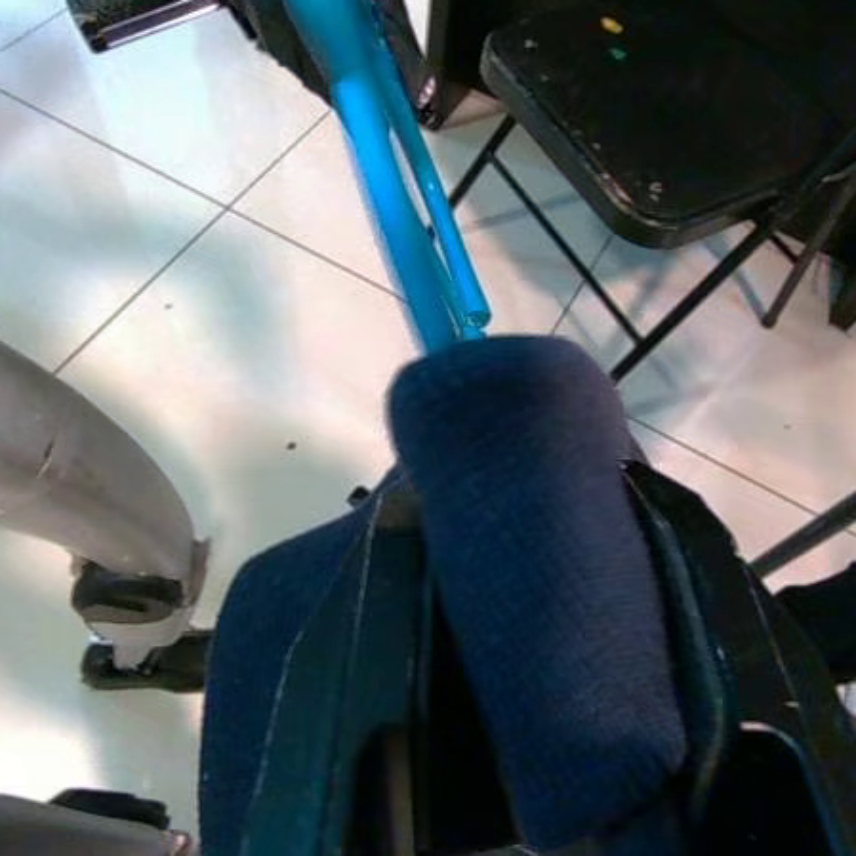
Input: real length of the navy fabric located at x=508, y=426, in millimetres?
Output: At its longest, the navy fabric located at x=508, y=426 measures roughly 46 millimetres.
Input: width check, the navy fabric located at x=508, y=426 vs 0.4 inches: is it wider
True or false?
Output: true
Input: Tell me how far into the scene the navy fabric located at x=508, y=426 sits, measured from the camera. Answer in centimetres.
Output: The navy fabric located at x=508, y=426 lies at roughly 7.6 centimetres from the camera.
